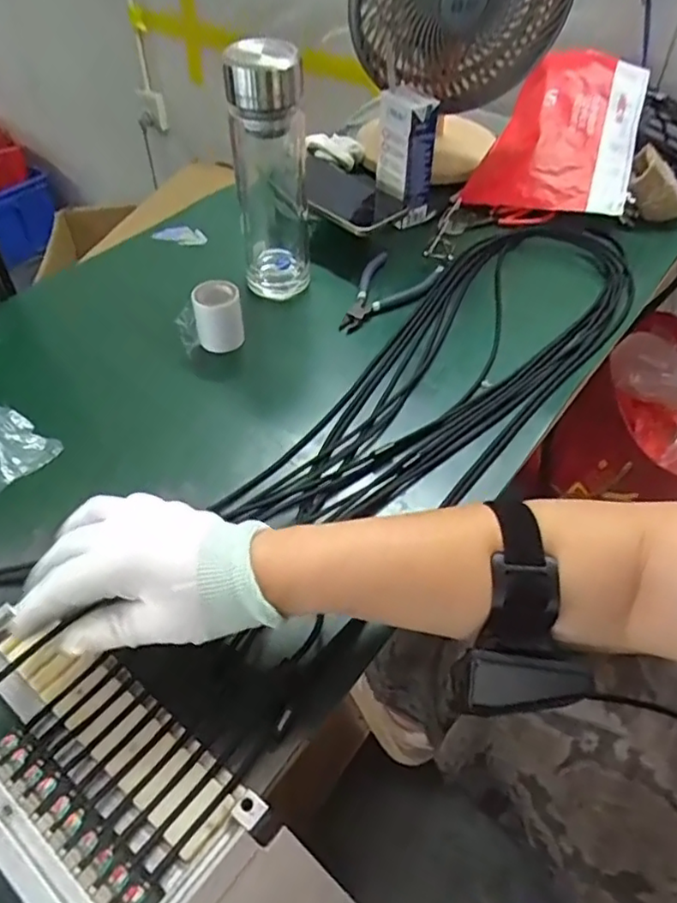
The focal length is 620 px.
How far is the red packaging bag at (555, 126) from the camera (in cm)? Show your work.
Edge pixels: (461, 190), (628, 189)
Real size ≈ 20.5 cm
Size in the image = √((628 − 461)² + (190 − 189)²) = 167 px
Depth = focal length × real size / size in the image = 620 × 20.5 / 167 = 76.1 cm
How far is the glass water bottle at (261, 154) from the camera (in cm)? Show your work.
Edge pixels: (261, 37), (273, 300)
Real size ≈ 24.6 cm
Size in the image = √((273 − 261)² + (300 − 37)²) = 263 px
Depth = focal length × real size / size in the image = 620 × 24.6 / 263 = 58.0 cm
